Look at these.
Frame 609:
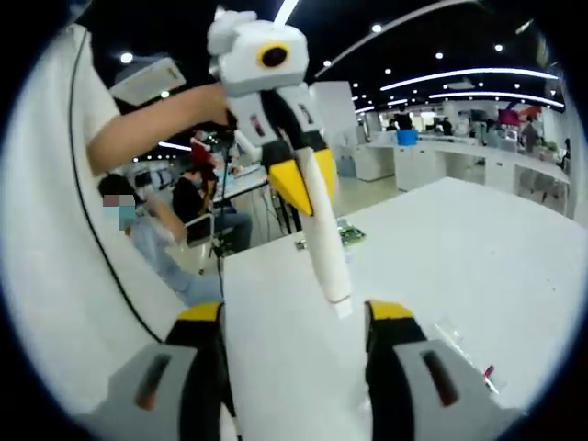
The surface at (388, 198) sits 2.55 meters from the camera.
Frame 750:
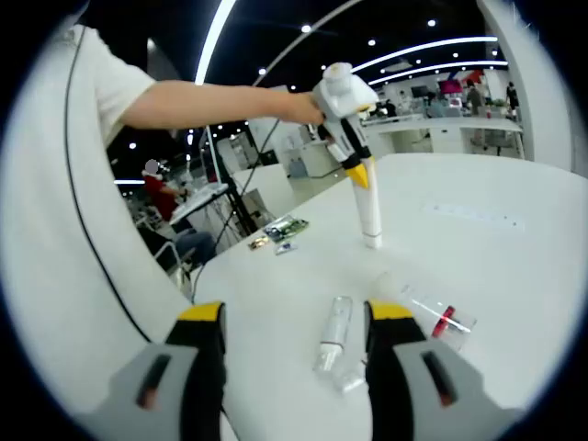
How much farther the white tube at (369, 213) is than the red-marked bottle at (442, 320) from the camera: 0.19 meters.
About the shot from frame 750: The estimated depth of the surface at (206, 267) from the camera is 0.57 meters.
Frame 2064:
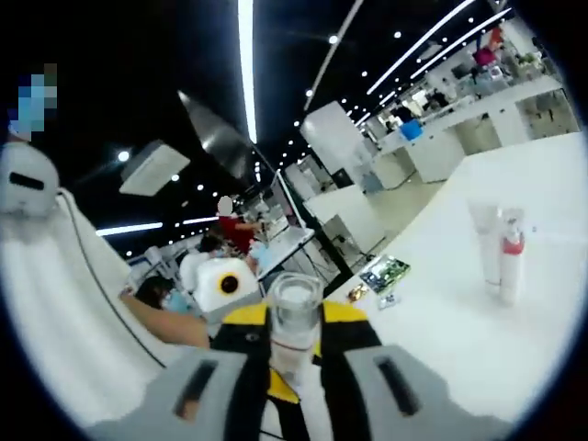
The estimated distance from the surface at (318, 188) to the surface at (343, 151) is 1.44 meters.
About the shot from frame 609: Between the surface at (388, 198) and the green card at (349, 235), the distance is 2.37 meters.
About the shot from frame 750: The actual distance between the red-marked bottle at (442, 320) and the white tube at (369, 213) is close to 0.23 meters.
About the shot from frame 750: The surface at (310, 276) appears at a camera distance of 0.37 meters.
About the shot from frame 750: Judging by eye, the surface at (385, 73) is 3.84 meters from the camera.
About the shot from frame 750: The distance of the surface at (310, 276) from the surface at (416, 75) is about 5.87 meters.
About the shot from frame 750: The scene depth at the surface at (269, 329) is 0.28 meters.
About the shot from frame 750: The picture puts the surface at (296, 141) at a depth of 3.95 meters.
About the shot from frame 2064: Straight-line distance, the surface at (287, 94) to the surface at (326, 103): 1.69 meters.
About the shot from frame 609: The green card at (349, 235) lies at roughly 0.54 meters from the camera.
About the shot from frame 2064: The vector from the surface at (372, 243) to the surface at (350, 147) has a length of 3.06 meters.
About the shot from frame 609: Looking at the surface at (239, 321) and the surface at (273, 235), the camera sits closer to the surface at (239, 321).
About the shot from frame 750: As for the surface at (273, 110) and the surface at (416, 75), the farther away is the surface at (416, 75).
